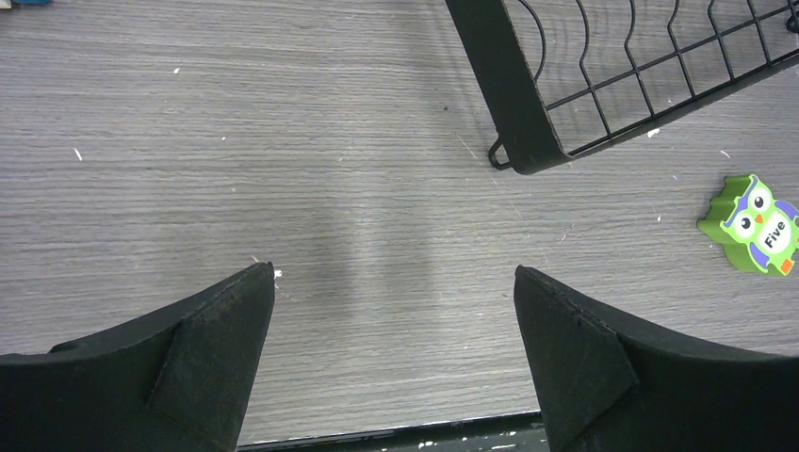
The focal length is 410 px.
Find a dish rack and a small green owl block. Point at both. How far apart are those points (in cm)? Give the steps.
Dish rack: at (580, 47), depth ≈ 28.0 cm
Small green owl block: at (750, 221), depth ≈ 28.5 cm
Difference across the image ≈ 17.2 cm
Depth difference = 28.5 - 28.0 = 0.5 cm
Total distance = √(difference across the image² + depth difference²) = √(17.2² + 0.5²) = 17.2 cm
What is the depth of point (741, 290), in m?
0.305
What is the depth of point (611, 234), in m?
0.284
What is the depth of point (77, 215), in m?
0.219
